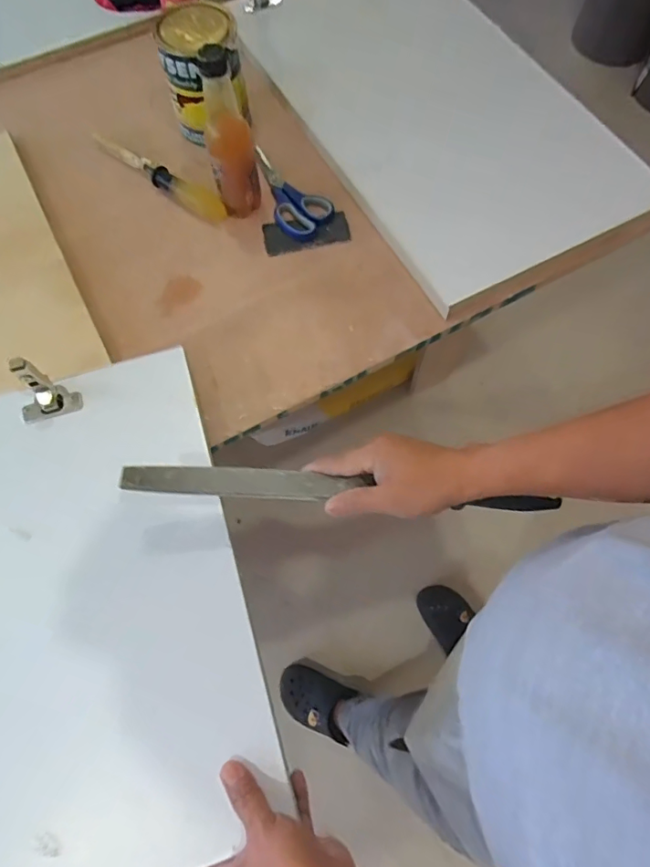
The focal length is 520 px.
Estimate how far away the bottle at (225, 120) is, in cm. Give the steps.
Edge pixels: (210, 44), (244, 217)
Physical size parallel to the image plane ≈ 20.8 cm
Size in the image = √((244 - 210)² + (217 - 44)²) = 176 px
Distance = focal length · physical size / size in the image = 520 · 20.8 / 176 = 61.5 cm
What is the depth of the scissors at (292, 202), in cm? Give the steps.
Edge pixels: (254, 150), (335, 212)
Physical size parallel to the image plane ≈ 13.6 cm
Size in the image = √((335 - 254)² + (212 - 150)²) = 102 px
Distance = focal length · physical size / size in the image = 520 · 13.6 / 102 = 69.3 cm
